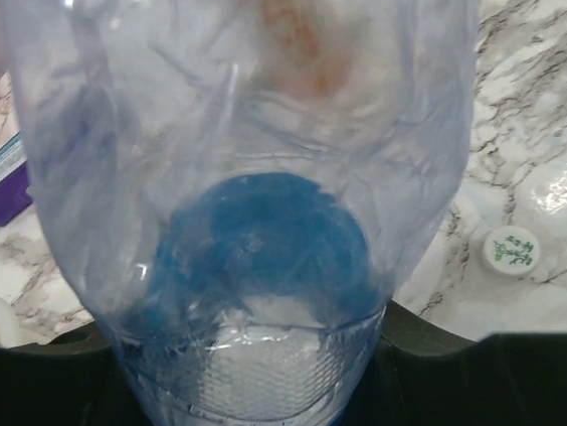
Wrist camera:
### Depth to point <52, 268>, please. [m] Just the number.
0.386

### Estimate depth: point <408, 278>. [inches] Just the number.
9.9

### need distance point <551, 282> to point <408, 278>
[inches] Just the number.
3.1

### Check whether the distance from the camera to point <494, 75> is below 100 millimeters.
no

